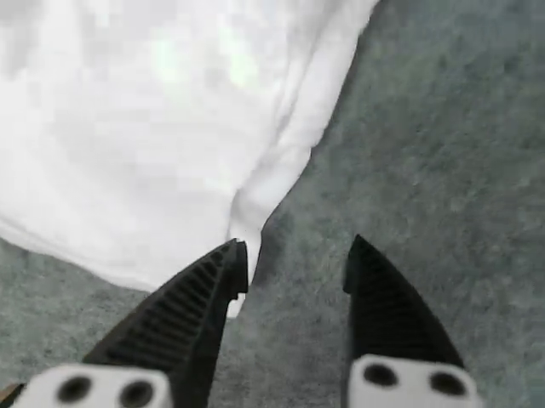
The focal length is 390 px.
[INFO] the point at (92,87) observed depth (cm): 14.6
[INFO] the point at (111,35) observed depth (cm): 13.9
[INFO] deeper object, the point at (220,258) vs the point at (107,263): point at (107,263)
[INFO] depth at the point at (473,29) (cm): 13.7
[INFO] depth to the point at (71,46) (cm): 14.0
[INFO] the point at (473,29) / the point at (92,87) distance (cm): 14.0
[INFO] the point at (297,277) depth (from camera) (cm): 18.1
